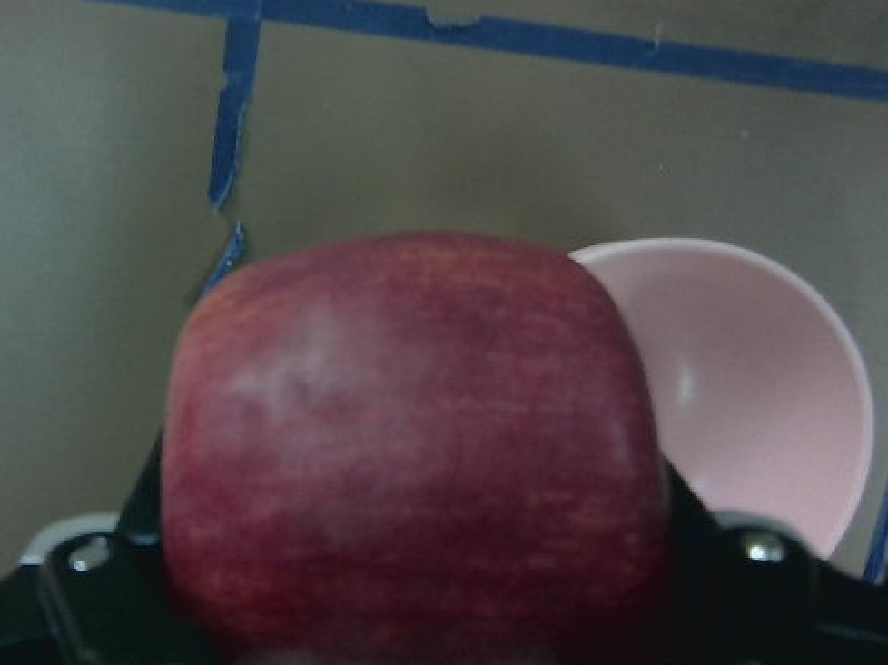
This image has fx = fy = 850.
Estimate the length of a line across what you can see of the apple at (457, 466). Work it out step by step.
Actual span ~ 6.9 cm
Endpoints: (162, 466), (663, 466)
Span in the image = 663 - 162 = 501 px
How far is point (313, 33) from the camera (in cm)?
25.8
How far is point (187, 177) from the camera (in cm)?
26.4
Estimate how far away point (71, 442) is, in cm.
27.8
